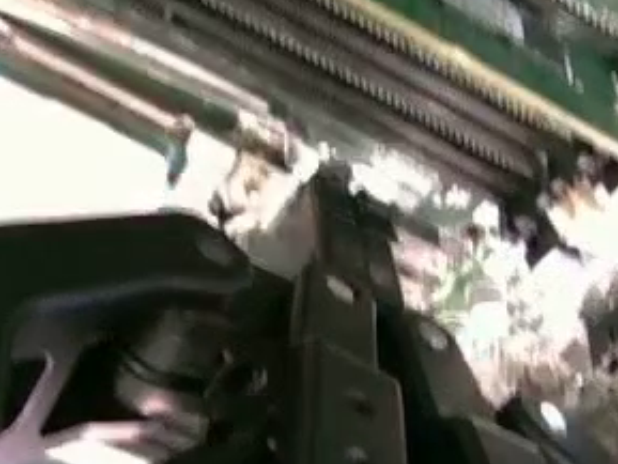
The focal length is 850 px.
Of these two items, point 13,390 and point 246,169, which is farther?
point 246,169

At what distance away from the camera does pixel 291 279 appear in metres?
0.125

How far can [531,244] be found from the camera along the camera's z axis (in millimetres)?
155

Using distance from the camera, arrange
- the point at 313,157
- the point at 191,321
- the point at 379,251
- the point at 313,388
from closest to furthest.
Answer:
the point at 313,388 < the point at 191,321 < the point at 379,251 < the point at 313,157

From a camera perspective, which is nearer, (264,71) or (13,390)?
(13,390)

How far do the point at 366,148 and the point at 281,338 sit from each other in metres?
0.063

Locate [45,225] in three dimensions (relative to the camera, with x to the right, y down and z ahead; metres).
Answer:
(-0.032, -0.001, 0.101)

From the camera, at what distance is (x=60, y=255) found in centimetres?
9.7

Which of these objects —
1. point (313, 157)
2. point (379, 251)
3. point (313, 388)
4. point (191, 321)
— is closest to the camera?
point (313, 388)

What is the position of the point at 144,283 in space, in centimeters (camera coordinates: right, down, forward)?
(-2.0, 0.6, 10.0)

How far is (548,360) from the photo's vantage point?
0.196 metres

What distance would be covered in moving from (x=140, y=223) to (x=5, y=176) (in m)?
0.068

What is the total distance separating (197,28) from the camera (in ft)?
0.489

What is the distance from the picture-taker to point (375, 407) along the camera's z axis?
0.092 meters

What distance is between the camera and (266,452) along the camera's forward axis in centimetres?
8.7

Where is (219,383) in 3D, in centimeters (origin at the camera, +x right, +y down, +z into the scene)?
(-1.2, 2.0, 10.8)

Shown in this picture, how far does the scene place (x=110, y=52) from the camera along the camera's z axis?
0.153m

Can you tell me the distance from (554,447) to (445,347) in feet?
0.078

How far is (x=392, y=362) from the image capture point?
11.6 centimetres

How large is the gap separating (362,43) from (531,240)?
0.046 m

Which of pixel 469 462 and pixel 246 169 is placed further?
pixel 246 169

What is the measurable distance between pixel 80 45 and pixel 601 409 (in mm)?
145
